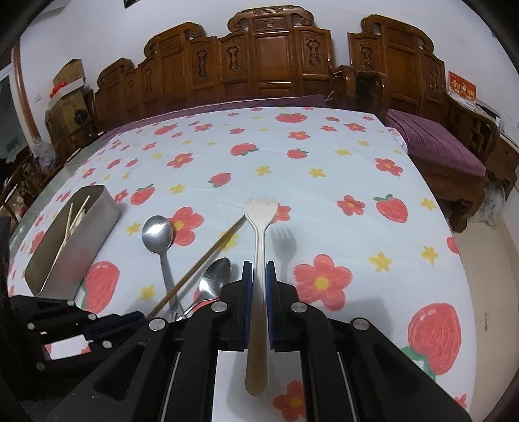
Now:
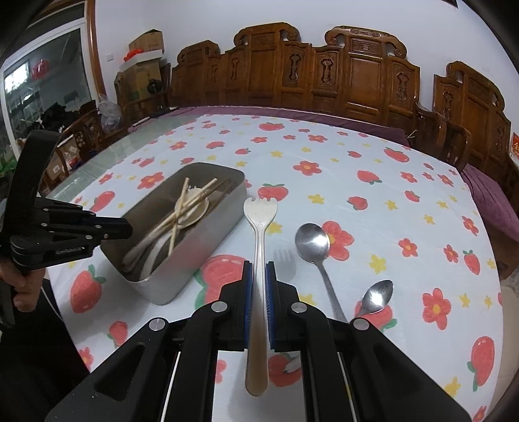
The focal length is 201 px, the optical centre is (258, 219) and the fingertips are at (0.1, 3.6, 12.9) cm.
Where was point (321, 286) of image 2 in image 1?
[160, 276]
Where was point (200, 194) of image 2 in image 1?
[79, 214]
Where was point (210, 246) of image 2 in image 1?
[88, 257]
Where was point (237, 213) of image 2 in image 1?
[108, 223]
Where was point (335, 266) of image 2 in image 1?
[178, 253]
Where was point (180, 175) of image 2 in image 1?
[71, 203]
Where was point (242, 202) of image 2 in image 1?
[112, 212]
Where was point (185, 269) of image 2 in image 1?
[70, 281]
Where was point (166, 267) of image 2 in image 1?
[50, 283]
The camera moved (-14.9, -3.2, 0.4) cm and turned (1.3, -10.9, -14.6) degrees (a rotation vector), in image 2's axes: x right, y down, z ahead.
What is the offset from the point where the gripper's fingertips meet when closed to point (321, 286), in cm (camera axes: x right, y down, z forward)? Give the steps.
Same point in image 1: (160, 276)
Lens distortion: too large to triangulate
Depth by eye ≈ 20.6 cm
Right of the camera ≈ 7.1 cm
Down from the camera ≈ 7.5 cm
Offset = (right, down, depth) - fingertips = (7.1, 7.5, 20.6) - (0.1, 3.6, 12.9) = (7.0, 3.9, 7.7) cm
Would closing now pinch that exact spot? no
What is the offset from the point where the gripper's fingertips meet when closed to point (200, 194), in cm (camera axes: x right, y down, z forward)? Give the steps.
Same point in image 1: (79, 214)
Lens distortion: too large to triangulate
Depth by eye ≈ 28.7 cm
Right of the camera ≈ -8.5 cm
Down from the camera ≈ -3.7 cm
Offset = (right, down, depth) - fingertips = (-8.5, -3.7, 28.7) - (0.1, 3.6, 12.9) = (-8.6, -7.3, 15.8) cm
Would closing now pinch that exact spot? no
